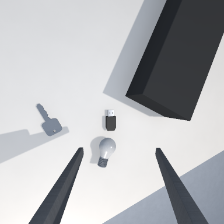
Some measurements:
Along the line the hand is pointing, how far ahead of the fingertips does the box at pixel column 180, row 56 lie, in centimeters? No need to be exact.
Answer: 12 centimeters
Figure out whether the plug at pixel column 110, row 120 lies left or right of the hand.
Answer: Left
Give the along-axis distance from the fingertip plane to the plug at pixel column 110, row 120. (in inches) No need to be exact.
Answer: 4 inches
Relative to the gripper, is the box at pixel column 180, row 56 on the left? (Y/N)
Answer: N
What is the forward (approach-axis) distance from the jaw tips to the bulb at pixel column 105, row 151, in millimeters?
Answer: 66 millimeters
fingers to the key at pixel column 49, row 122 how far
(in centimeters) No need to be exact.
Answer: 14 centimeters
